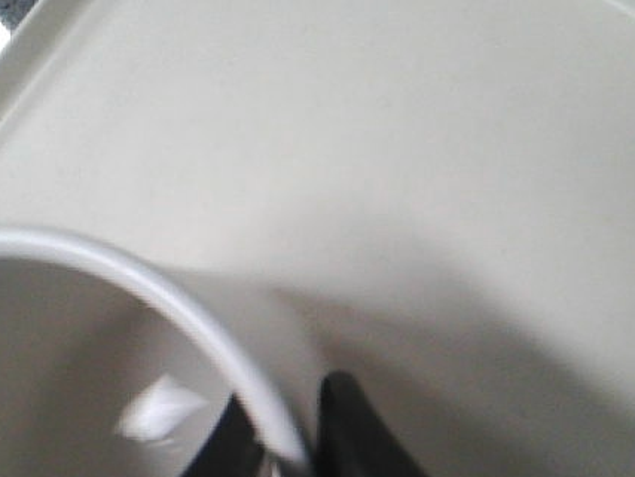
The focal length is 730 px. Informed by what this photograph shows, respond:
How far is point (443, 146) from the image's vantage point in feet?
0.628

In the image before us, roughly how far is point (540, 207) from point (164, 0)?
0.140 metres

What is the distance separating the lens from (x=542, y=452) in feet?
0.546

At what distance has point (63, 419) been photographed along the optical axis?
180 mm

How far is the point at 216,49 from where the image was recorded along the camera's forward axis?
0.227 metres

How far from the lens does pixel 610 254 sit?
0.170 m

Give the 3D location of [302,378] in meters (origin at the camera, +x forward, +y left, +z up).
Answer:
(0.187, 0.004, -0.036)

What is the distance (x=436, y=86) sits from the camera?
19.6 cm

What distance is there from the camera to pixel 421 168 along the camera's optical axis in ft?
0.631

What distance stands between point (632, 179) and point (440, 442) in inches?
2.97

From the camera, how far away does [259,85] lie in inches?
8.58

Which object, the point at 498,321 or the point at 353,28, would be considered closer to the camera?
the point at 498,321

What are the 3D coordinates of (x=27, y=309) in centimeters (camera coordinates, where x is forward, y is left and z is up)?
(16.1, 6.4, -1.6)

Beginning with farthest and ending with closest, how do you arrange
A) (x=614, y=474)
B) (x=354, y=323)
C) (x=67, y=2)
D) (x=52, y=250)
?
(x=67, y=2) → (x=354, y=323) → (x=614, y=474) → (x=52, y=250)

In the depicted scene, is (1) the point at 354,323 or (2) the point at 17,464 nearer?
(2) the point at 17,464

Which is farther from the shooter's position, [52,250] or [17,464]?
[17,464]

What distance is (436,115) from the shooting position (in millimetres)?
194

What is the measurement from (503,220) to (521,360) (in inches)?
1.33

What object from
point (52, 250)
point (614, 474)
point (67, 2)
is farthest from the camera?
point (67, 2)

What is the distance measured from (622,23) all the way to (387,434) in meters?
0.132

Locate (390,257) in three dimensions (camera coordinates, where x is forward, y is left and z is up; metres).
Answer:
(0.190, -0.019, -0.005)

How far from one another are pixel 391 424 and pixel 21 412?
0.089 meters

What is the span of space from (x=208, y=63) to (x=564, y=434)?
0.477 feet
